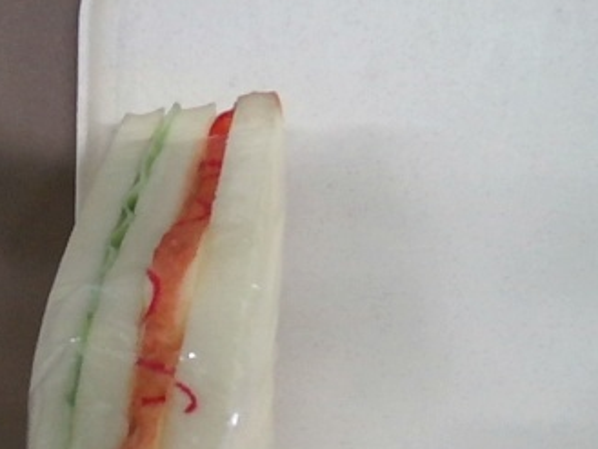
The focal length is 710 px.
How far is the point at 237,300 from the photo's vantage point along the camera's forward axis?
14.2cm

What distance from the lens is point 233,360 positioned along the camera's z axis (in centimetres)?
13.6

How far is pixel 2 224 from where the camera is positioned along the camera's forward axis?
0.235m

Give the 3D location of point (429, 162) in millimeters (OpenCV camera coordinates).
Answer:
(43, -20, 244)

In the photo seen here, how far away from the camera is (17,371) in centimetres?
24.2

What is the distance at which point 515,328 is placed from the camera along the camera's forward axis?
255 millimetres

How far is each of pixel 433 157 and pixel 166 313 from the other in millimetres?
132

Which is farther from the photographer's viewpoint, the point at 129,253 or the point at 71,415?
the point at 129,253

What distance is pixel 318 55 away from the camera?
23.6cm

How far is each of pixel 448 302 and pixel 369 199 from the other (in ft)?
0.152

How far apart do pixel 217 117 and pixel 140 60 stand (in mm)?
65

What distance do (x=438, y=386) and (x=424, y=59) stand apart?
11.3cm

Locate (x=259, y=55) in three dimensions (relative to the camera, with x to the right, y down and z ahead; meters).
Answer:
(-0.014, -0.054, 0.234)

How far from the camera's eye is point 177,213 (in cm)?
15.6

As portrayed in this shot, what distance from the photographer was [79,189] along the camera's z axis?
0.766 feet

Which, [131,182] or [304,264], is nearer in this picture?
[131,182]

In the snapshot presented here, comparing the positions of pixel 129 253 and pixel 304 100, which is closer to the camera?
pixel 129 253

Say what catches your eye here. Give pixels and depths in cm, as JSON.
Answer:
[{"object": "sandwich", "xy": [168, 380], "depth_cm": 13.2}]
